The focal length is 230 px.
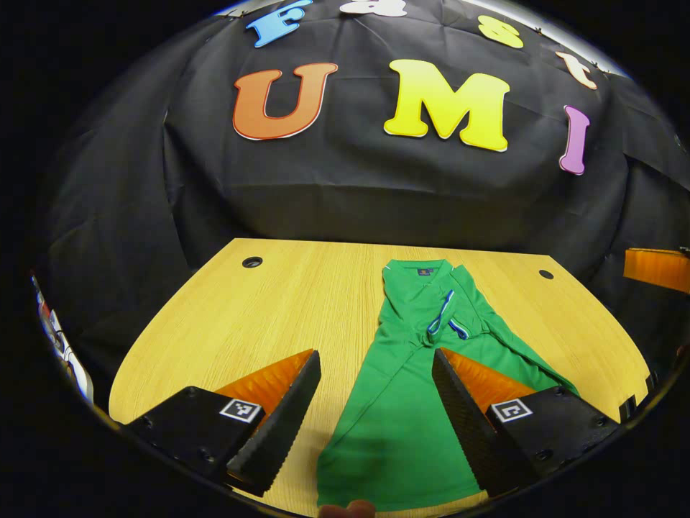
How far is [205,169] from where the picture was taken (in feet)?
1.813

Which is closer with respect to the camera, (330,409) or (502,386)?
(502,386)

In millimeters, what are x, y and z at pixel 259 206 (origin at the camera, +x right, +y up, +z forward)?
(-247, 167, 612)

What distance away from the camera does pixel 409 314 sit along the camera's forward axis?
35.0 cm

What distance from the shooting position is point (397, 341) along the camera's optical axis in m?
0.299

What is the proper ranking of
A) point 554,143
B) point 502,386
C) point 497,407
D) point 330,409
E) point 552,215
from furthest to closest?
1. point 552,215
2. point 554,143
3. point 330,409
4. point 502,386
5. point 497,407

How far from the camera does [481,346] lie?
0.898 feet

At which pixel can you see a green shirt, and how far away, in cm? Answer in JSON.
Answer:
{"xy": [410, 388], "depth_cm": 22.9}

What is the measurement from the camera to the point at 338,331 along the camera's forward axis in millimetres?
336

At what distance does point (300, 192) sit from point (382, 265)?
30.3 cm

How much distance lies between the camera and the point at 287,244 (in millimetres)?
633

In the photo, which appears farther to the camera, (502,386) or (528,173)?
(528,173)

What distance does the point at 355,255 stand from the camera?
577 mm

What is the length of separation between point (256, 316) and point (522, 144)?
0.782m

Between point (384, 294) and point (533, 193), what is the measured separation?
0.556 m

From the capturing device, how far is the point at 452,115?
1.370 feet

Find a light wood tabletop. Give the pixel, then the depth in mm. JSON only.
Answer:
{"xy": [266, 324], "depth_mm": 348}

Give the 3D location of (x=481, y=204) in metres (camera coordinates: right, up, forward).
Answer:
(0.365, 0.173, 0.530)

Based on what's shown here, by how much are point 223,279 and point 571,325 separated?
0.761 metres
